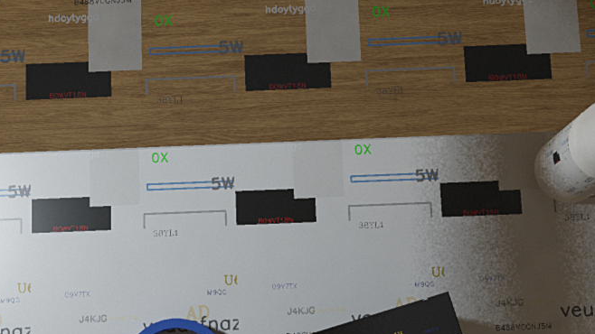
the point at <550, 236> distance from lens = 89.9 cm
sensor-to-point at <51, 217> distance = 90.2 cm
the point at <40, 22> z distance from camera = 178.0 cm
